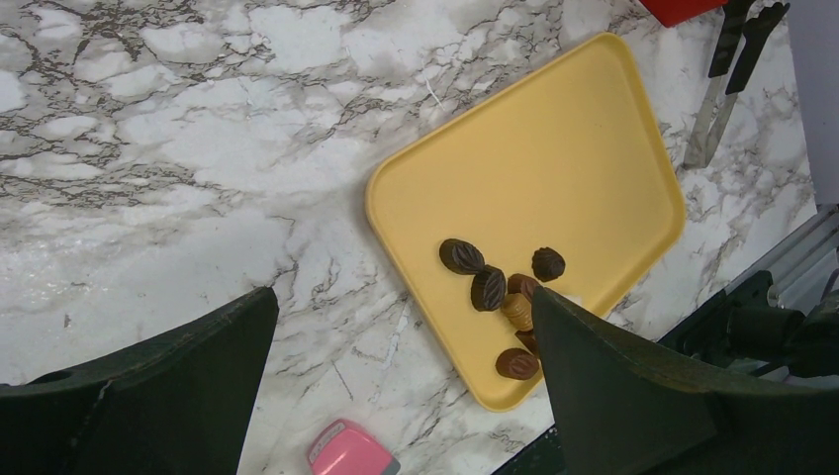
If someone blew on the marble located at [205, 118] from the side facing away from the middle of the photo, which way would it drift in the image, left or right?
right
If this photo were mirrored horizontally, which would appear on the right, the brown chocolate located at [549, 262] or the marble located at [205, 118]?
the marble
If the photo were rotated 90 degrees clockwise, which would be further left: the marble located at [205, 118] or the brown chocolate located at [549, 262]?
the brown chocolate
